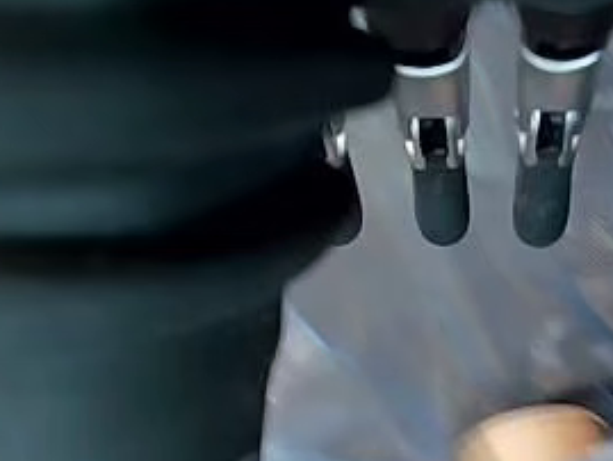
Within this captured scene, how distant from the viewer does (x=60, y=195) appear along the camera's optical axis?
0.170 feet

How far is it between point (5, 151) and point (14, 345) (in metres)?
0.014

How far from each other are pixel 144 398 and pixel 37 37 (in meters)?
0.028

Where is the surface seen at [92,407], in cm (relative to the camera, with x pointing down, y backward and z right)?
(1.4, -5.9, -1.7)

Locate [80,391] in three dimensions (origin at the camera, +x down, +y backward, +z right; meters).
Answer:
(0.013, -0.058, -0.018)

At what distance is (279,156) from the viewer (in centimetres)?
5.9

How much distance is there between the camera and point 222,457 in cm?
6.8

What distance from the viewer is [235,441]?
0.225 feet

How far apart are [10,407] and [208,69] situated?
1.21 inches

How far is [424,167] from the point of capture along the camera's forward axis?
17.8 cm

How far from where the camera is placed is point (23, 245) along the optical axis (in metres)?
0.053

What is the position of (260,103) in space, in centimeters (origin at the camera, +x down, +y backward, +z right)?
(-0.8, -5.3, -0.3)

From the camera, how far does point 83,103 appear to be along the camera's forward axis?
0.158 feet

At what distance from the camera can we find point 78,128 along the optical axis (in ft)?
0.161

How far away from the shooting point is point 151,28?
0.048 meters
